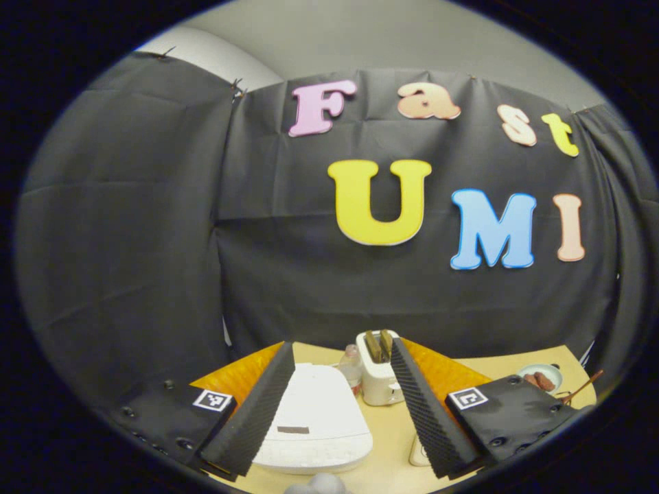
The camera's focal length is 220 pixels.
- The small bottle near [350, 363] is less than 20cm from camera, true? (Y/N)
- N
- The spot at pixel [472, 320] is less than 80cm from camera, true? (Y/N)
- Y
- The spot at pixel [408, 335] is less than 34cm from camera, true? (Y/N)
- N
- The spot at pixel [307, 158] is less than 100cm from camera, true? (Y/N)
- Y
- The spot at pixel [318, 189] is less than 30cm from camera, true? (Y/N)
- N
